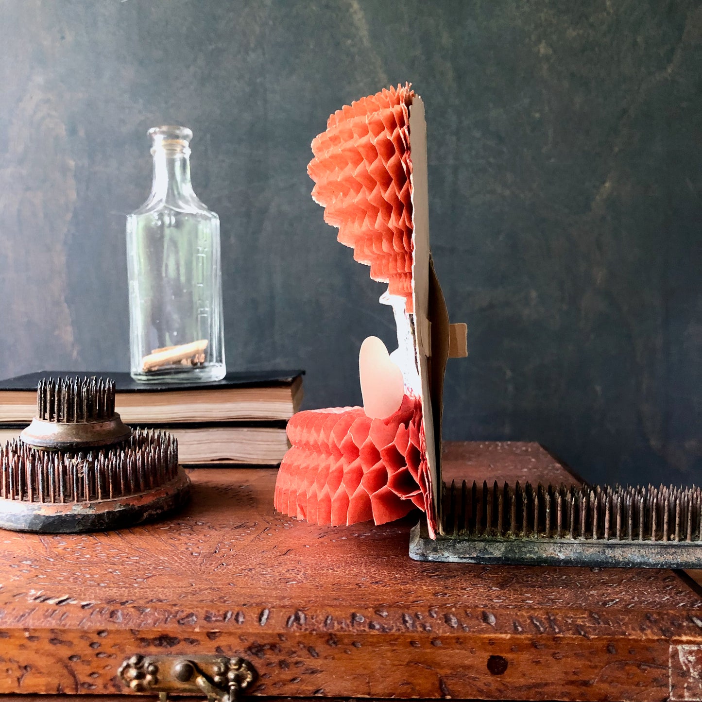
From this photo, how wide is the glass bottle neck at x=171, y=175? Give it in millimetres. 23 millimetres
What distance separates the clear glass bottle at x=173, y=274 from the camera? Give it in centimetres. 59.5 centimetres
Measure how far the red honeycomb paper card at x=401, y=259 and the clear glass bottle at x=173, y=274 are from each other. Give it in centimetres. 27.6 centimetres
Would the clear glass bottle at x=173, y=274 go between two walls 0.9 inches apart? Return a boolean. false
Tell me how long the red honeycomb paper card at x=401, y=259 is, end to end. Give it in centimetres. 17.0 centimetres
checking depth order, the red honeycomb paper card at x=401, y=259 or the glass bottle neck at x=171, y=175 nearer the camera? the red honeycomb paper card
